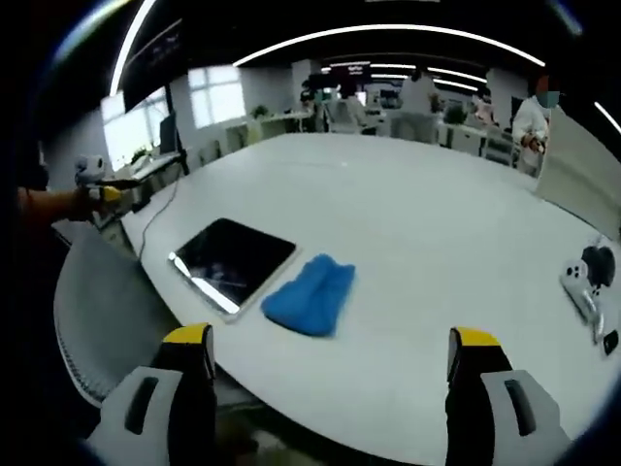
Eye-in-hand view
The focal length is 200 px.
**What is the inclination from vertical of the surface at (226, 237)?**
Around 90°.

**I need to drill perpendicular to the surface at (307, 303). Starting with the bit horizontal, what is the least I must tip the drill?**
Around 80°.

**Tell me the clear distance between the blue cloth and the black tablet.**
Around 1.3 in.

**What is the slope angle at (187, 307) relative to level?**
Around 0°.

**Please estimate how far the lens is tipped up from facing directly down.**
Around 54°.

